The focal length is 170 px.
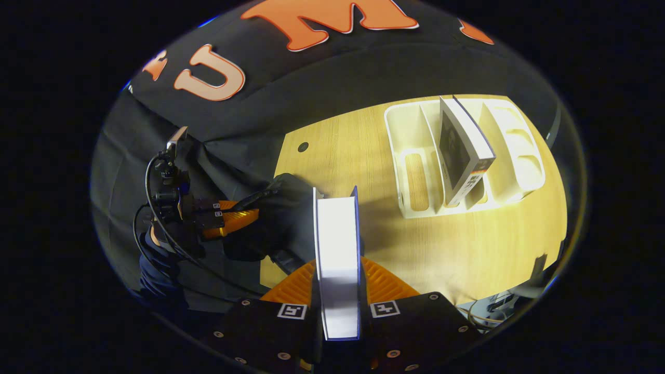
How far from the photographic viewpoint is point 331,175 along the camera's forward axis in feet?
1.858

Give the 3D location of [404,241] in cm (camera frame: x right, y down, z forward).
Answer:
(17.8, 14.4, 37.2)

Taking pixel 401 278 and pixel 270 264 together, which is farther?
pixel 270 264

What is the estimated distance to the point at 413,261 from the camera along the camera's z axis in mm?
340

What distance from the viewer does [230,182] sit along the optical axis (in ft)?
2.941

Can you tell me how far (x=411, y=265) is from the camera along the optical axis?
1.115ft

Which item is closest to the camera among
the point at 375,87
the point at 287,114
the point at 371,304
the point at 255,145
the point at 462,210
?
the point at 371,304

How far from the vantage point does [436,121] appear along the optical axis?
316 mm

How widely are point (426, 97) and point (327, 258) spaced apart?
709 millimetres

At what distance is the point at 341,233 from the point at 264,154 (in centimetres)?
90.0

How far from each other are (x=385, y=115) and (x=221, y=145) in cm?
89.0

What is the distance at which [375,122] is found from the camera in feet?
1.834

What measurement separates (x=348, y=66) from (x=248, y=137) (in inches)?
25.43

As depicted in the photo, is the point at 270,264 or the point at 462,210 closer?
the point at 462,210

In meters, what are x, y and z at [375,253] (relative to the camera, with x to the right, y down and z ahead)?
(0.110, 0.186, 0.398)

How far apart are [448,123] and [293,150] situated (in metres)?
0.643

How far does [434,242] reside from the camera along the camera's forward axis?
0.332 m

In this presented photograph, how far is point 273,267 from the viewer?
1.807ft

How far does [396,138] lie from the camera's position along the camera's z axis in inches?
15.22

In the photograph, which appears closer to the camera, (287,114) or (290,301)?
(290,301)

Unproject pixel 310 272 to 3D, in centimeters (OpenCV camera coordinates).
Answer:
(-1.8, 7.3, 11.6)

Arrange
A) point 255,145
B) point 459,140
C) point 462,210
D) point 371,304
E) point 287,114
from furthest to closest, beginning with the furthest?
1. point 255,145
2. point 287,114
3. point 462,210
4. point 459,140
5. point 371,304

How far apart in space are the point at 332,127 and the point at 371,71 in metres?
0.324
